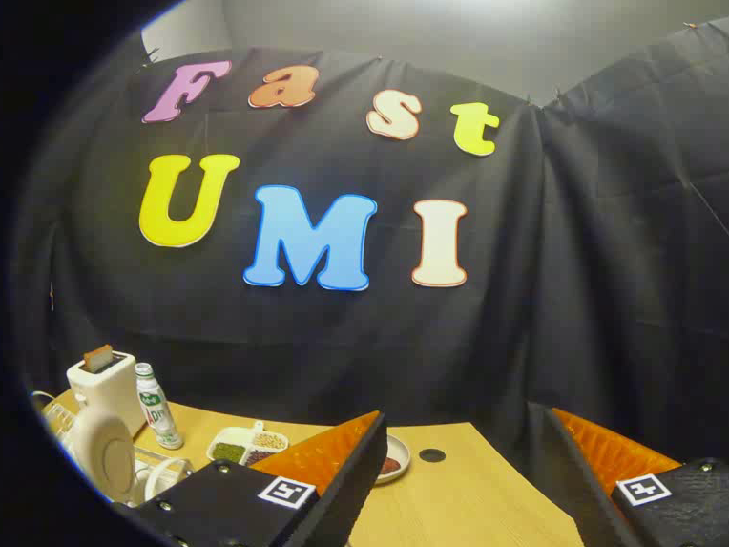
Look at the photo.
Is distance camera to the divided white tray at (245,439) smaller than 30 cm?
no
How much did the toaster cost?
Can't tell from the photo.
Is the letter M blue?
Yes, the letter M is blue.
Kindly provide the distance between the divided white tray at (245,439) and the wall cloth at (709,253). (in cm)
107.7 cm
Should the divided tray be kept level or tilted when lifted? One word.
Level
